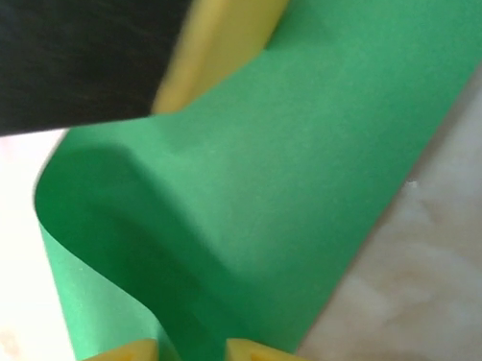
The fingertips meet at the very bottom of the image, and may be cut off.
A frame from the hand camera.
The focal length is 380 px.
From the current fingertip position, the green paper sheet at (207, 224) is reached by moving 4 mm to the right, 25 mm up and 24 mm forward.
